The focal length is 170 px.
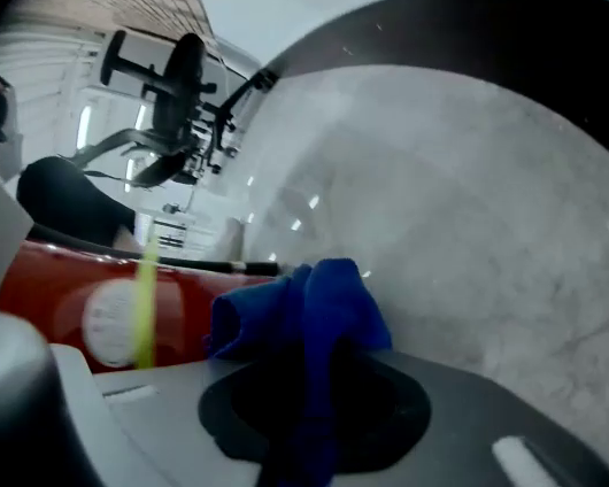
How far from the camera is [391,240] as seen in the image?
0.129 m

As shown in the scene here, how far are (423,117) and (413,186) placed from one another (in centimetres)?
7.8

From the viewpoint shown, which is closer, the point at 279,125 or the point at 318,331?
the point at 318,331

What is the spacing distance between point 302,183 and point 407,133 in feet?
0.495

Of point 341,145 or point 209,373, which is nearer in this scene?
point 209,373

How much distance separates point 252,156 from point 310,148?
1.004 feet

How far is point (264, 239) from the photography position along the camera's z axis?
0.955 ft

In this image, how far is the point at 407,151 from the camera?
0.133 m

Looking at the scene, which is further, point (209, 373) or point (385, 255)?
point (385, 255)

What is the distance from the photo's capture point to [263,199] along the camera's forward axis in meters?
0.337

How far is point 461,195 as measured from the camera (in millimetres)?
91

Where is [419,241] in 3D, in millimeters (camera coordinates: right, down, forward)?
(84, -2, 111)

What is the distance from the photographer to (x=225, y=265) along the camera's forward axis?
190 mm

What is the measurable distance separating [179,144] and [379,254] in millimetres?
1075

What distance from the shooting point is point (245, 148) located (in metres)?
0.598

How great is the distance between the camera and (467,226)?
86 mm

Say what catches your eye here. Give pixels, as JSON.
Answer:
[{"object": "blue cloth", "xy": [300, 312]}, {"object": "yellow tag", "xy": [145, 293]}]

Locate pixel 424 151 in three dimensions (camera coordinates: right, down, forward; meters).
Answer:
(0.101, -0.081, 0.120)
